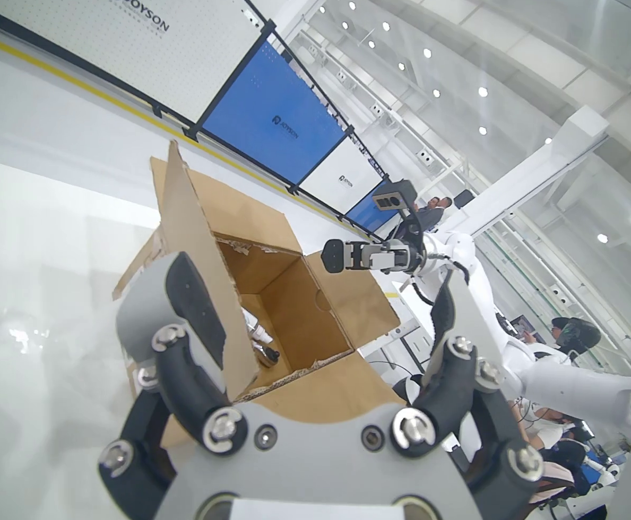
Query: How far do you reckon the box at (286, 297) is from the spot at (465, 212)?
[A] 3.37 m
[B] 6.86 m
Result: B
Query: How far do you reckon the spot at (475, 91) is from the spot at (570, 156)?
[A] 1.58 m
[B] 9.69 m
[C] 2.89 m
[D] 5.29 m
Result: C
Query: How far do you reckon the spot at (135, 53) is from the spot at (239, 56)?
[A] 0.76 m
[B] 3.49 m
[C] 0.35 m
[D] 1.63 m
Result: A
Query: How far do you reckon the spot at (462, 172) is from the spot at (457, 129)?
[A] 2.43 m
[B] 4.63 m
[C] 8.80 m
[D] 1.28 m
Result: D
